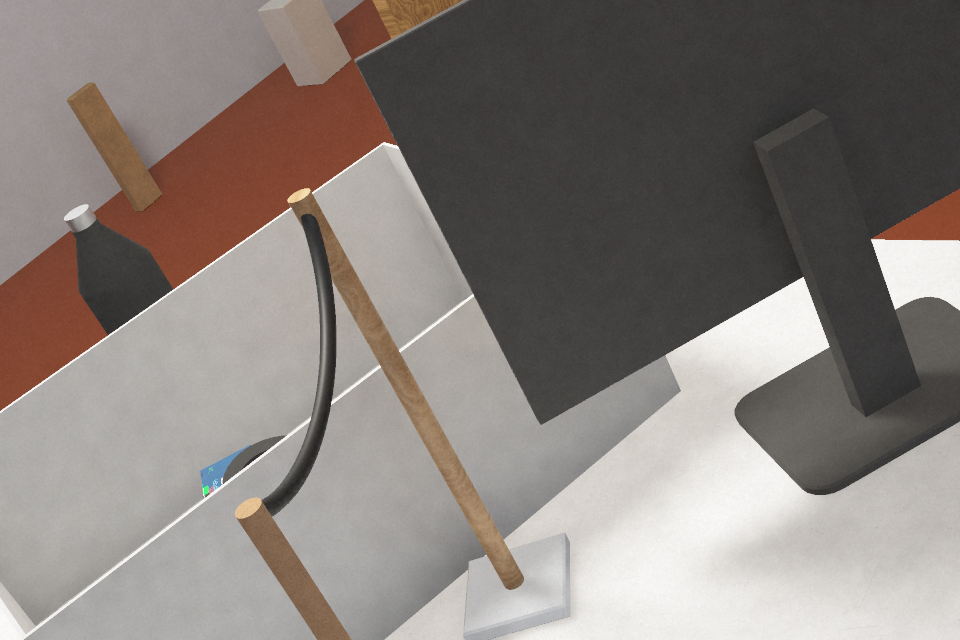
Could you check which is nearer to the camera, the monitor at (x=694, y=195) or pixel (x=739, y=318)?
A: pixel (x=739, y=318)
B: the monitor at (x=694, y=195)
B: the monitor at (x=694, y=195)

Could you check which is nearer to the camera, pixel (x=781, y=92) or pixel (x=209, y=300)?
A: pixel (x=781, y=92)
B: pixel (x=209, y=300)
A: pixel (x=781, y=92)

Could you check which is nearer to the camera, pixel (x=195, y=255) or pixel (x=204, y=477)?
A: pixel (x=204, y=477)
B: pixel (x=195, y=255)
A: pixel (x=204, y=477)

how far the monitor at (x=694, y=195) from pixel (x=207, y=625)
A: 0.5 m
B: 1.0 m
A: 0.5 m

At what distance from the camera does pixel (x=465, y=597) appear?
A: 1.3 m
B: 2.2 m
A: 1.3 m

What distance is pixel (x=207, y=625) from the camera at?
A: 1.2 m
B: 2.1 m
A: 1.2 m

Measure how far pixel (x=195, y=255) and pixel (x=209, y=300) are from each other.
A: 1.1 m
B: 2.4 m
B: 2.4 m

